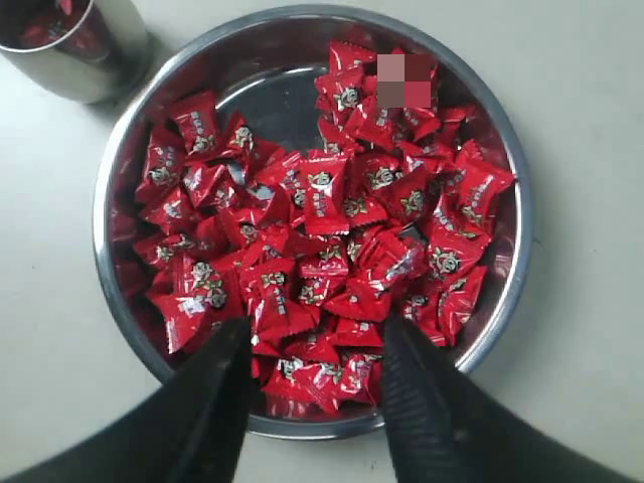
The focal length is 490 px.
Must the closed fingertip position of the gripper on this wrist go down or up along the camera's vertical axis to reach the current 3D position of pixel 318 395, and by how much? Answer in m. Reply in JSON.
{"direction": "down", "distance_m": 0.059}

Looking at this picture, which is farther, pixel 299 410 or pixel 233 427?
pixel 299 410

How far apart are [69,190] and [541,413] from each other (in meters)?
0.308

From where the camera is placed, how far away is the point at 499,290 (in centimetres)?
25.2

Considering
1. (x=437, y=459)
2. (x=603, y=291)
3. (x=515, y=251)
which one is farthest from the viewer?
(x=603, y=291)

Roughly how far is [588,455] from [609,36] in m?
0.241

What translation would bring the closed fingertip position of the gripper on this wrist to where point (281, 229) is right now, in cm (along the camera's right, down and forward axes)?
(-2.1, -2.7, 14.6)

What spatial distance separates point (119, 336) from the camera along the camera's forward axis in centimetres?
30.0

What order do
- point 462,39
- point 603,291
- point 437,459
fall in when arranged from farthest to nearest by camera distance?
1. point 462,39
2. point 603,291
3. point 437,459

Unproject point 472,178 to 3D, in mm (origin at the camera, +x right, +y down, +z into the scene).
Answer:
(82, -23, 269)

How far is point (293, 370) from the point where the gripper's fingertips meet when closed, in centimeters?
15.5

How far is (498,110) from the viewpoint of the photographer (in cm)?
26.3

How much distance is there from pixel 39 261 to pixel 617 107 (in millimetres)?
361

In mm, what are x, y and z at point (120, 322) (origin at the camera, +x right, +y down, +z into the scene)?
(-105, 53, 261)

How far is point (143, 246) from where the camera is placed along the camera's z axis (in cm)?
28.0

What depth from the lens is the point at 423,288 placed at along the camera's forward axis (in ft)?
0.889

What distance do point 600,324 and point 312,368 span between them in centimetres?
16.1

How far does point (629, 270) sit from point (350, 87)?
187 mm

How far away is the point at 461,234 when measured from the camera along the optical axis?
271mm

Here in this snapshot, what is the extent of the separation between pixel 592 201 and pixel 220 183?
214 mm

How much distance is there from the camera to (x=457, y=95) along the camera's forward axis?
0.903 ft

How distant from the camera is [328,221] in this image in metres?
0.267

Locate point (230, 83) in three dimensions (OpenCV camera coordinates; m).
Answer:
(-0.055, -0.084, 0.305)

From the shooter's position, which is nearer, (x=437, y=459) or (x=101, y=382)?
(x=437, y=459)

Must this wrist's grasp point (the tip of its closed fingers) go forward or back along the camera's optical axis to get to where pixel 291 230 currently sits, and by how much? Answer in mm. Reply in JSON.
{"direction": "forward", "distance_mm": 139}

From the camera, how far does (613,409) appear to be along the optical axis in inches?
10.65
